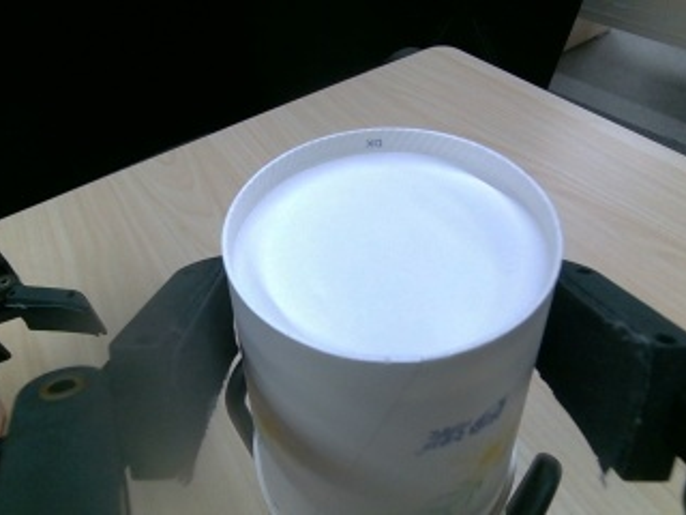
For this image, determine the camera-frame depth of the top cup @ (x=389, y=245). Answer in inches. 3.1
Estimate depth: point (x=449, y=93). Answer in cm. 46.9
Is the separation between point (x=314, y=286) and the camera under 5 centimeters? No.
